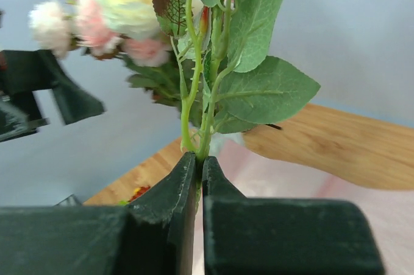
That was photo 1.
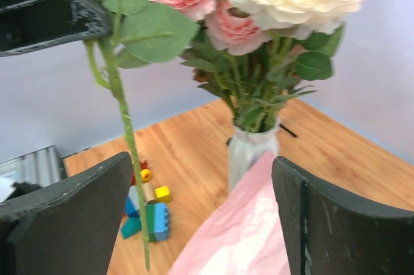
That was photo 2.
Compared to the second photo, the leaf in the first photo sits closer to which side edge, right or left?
right
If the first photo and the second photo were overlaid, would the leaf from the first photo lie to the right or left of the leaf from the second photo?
right
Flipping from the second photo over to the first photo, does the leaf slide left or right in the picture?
right
